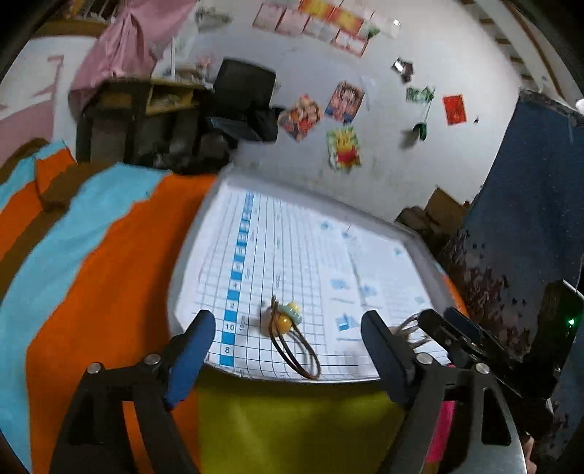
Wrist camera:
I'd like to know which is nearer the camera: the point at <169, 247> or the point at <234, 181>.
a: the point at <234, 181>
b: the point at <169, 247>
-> b
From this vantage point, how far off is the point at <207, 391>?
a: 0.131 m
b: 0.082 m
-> a
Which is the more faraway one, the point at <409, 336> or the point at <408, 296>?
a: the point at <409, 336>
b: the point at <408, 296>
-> b
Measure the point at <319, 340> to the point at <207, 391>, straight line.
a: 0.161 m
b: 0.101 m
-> b
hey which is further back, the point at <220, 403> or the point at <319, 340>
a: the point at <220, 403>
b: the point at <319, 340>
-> b
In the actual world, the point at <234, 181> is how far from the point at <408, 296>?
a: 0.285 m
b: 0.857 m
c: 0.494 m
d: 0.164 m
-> a
